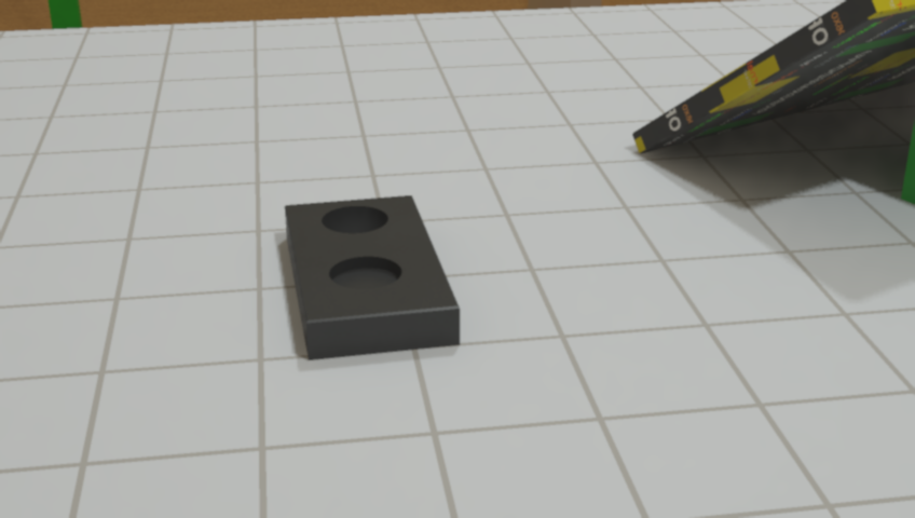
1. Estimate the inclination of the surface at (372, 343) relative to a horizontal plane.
Around 90°
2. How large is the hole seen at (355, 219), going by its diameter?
Around 0.7 in
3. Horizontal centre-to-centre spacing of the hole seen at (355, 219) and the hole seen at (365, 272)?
Around 1.3 in
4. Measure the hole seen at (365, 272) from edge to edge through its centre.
Around 0.7 in
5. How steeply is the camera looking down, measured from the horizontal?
Around 26°
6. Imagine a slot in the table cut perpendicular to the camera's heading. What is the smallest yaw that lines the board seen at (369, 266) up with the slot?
Around 79°
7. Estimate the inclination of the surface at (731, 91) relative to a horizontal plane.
Around 89°
